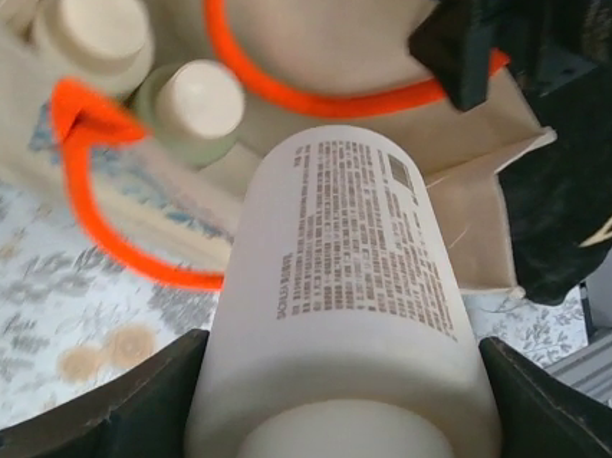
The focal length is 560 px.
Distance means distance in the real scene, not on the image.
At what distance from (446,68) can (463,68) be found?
0.096ft

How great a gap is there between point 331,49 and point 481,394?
0.306 meters

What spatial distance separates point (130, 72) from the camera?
1.118ft

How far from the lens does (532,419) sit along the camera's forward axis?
3.79 inches

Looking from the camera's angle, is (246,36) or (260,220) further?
(246,36)

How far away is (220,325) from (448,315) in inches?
2.07

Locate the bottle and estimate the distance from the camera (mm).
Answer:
(351, 266), 129 mm

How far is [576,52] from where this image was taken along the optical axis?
28.2cm

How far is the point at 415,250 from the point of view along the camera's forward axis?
0.467ft

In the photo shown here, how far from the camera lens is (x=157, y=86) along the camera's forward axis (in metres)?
0.358

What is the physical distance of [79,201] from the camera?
290mm

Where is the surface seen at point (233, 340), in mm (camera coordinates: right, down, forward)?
(-15, 24, 118)

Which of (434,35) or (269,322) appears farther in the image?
(434,35)

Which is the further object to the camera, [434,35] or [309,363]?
[434,35]

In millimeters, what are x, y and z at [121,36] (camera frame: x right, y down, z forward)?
(-104, -108, 334)

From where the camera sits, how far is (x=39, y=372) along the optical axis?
1.432ft

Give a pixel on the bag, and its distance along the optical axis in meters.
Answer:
(322, 22), 0.359 meters

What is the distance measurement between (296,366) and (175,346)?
0.039m

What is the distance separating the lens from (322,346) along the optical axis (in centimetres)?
10.6
